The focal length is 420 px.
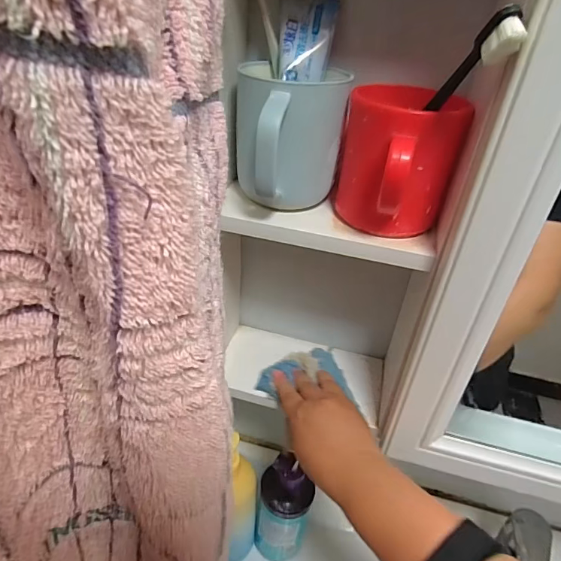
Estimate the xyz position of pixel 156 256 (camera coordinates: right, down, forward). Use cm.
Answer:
(-2.9, -0.6, 9.8)

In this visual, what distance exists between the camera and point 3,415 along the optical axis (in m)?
0.13

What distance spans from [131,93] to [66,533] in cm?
19.5

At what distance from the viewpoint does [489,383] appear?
89.5cm

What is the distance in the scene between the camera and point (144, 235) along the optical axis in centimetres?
9.4

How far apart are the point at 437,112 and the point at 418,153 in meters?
0.03

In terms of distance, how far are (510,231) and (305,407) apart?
0.755ft

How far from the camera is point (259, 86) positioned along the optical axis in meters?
0.30

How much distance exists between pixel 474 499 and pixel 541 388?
1505mm

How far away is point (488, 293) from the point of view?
0.983ft

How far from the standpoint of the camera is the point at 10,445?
5.33 inches

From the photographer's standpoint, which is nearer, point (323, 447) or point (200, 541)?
point (200, 541)

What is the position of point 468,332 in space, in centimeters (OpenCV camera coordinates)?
(14.1, 3.9, 32.0)

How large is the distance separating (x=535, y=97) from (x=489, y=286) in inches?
4.87

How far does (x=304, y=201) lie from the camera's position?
0.34 m

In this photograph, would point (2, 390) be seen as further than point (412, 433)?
No

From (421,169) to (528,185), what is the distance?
0.230 ft

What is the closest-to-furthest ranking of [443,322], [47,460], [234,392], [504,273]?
1. [47,460]
2. [504,273]
3. [443,322]
4. [234,392]

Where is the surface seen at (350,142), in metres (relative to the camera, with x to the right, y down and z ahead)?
(0.052, -0.103, 0.314)

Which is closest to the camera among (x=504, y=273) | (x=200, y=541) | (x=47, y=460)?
(x=47, y=460)

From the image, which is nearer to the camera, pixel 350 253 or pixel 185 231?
pixel 185 231

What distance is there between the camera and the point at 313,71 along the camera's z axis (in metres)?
0.33

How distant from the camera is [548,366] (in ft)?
5.93
